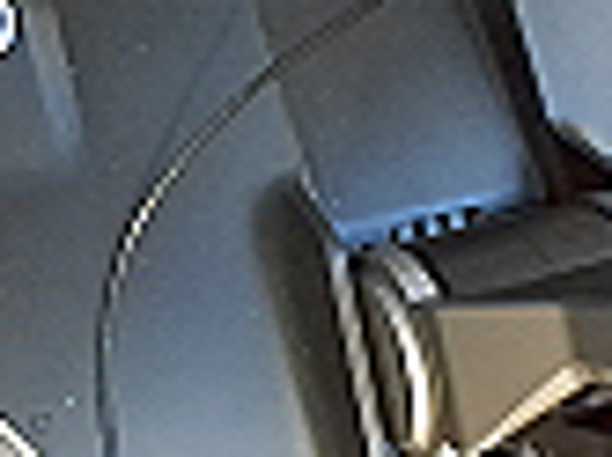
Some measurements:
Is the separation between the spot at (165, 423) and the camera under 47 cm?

yes

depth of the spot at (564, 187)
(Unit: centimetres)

48.7 cm

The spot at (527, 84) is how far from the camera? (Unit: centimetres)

48.7 cm

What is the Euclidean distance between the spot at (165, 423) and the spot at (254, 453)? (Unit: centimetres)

5.4 cm

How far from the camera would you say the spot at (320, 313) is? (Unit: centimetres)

39.8 cm

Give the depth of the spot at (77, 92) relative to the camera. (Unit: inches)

15.6 in

